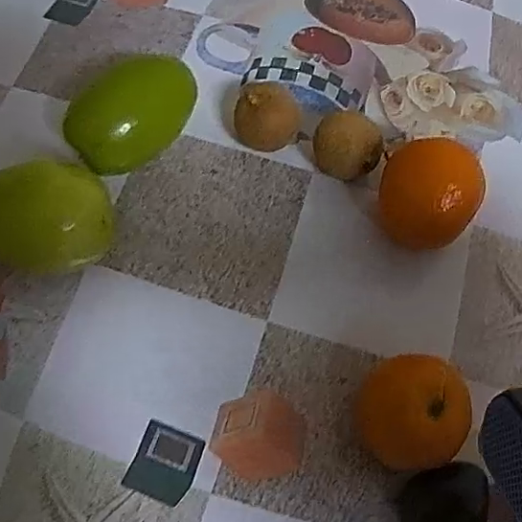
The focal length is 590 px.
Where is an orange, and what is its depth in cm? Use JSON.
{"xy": [432, 191], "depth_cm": 18.6}
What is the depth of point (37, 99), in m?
0.235
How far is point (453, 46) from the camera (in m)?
0.255
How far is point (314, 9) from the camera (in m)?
0.259
